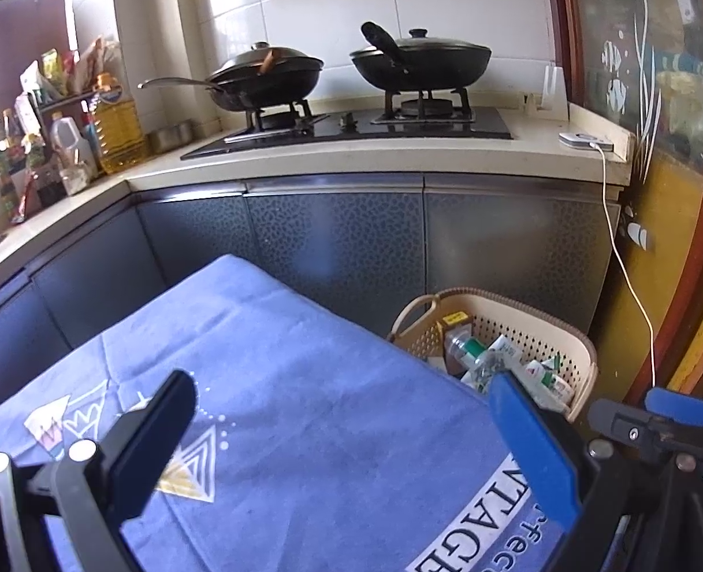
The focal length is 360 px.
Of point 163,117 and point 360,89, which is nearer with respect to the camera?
point 360,89

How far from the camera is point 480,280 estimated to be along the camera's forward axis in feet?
2.194

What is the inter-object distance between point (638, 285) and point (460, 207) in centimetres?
36.1

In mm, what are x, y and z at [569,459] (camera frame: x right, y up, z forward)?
(53, -42, 67)

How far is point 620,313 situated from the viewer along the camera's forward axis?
0.539 metres

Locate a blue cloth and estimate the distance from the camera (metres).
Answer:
(312, 410), 0.292 metres

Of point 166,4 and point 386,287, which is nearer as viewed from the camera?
point 386,287

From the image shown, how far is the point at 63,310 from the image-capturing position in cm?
64.4

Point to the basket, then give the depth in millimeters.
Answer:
(560, 335), 474 millimeters

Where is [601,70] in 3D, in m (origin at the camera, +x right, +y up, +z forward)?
(0.550, 0.463, 0.524)

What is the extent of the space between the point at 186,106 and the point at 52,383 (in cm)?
111.0

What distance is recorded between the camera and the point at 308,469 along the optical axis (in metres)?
0.254

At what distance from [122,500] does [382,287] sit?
0.702 m

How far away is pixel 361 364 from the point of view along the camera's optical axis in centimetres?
32.8

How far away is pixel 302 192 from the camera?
2.219 feet

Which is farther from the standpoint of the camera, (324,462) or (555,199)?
(555,199)

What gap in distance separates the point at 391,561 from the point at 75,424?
1.109 feet

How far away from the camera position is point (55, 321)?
2.041 ft

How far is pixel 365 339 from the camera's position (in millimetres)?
354
